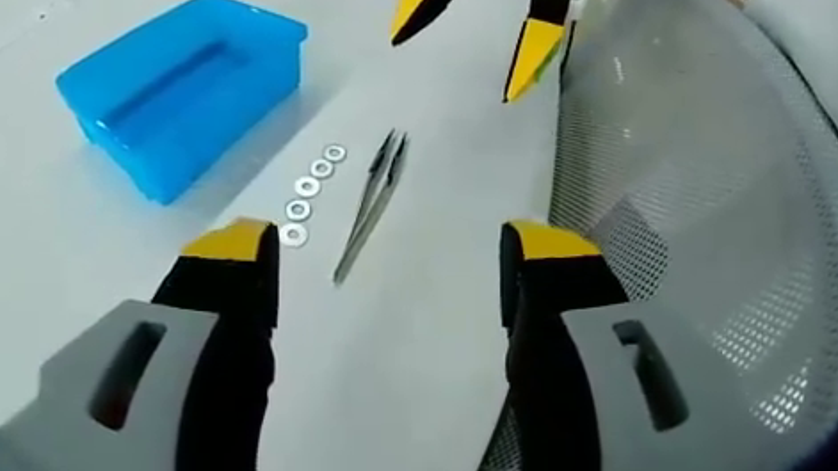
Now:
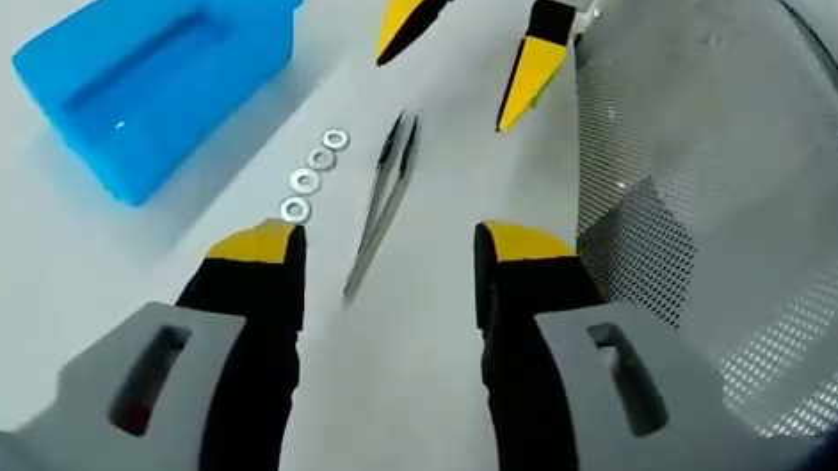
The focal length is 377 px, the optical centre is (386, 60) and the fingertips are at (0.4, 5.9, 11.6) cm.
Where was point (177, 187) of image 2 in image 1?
[202, 190]
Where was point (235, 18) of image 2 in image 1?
[250, 50]
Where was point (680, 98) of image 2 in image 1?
[653, 116]
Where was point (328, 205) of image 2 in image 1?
[325, 207]
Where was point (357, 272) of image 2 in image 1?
[346, 263]
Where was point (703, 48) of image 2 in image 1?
[677, 65]
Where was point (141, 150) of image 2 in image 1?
[174, 158]
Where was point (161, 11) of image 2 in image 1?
[185, 43]
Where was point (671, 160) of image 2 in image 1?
[644, 175]
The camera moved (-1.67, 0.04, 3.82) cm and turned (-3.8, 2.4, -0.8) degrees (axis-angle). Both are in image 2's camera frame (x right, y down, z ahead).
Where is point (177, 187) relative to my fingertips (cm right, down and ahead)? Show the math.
Same point in image 1: (202, 190)
Lens distortion: too large to triangulate
Depth by eye ≈ 16.5 cm
Right of the camera ≈ -10.8 cm
Down from the camera ≈ 6.6 cm
From the fingertips = (right, down, depth) − fingertips = (-10.8, 6.6, 16.5) − (0.4, 5.9, 11.6) = (-11.2, 0.7, 4.9) cm
Would the fingertips close on that exact spot? no
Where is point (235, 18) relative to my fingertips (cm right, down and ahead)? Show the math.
Same point in image 1: (250, 50)
Lens distortion: small
Corrected for the turn = (250, 50) rotated by (3.8, -2.4, 0.8) degrees = (232, 22)
Disparity in y = 22 − 18 = 4 px, too small to triangulate
Depth by eye ≈ 27.0 cm
Right of the camera ≈ -11.5 cm
Down from the camera ≈ -3.2 cm
From the fingertips = (right, down, depth) − fingertips = (-11.5, -3.2, 27.0) − (0.4, 5.9, 11.6) = (-11.9, -9.1, 15.4) cm
Would the fingertips close on that exact spot? no
